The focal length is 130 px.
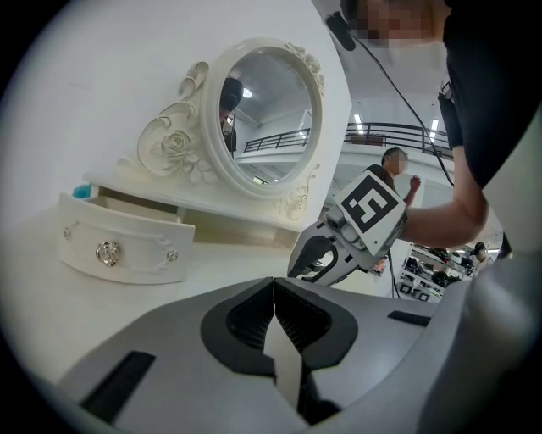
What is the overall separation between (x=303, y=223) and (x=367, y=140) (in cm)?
319.2

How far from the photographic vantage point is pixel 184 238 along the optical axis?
0.13 metres

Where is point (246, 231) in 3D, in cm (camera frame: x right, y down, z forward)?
(-9.3, 5.7, 44.9)

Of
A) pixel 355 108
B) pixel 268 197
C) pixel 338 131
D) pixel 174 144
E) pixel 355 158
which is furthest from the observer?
pixel 355 108

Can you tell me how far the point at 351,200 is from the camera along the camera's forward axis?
14.8 cm

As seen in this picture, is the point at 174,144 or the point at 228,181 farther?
the point at 228,181

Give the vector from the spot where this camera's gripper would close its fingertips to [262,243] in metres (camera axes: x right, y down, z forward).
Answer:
(-0.040, 0.044, 0.328)

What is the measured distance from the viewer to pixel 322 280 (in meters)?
0.17

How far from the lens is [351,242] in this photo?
155 millimetres

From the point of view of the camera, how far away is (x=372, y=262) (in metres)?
0.13

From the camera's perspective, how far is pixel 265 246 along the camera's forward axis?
42.4 cm

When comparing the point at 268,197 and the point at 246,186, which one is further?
the point at 268,197

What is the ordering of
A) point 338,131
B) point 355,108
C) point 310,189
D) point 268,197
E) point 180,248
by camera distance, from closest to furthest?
1. point 180,248
2. point 268,197
3. point 310,189
4. point 338,131
5. point 355,108

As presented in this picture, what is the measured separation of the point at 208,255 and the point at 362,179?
0.934ft

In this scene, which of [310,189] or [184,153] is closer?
[184,153]

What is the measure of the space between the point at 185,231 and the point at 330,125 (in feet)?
2.71

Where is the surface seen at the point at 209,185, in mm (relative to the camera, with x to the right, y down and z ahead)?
(-169, -83, 322)

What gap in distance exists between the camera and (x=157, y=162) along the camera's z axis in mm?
219

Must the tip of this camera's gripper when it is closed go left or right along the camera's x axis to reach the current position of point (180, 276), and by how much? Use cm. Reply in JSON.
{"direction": "left", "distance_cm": 12.5}

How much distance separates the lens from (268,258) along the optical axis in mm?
332

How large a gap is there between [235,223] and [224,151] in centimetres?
22.2

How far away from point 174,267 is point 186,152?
26.1cm

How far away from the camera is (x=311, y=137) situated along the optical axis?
559mm

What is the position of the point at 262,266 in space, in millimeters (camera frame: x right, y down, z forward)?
(-22, 114, 275)

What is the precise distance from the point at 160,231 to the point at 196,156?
244 mm

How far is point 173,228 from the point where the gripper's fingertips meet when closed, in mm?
126

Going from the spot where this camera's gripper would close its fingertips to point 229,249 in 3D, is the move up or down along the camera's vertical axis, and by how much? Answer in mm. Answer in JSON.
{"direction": "down", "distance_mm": 29}
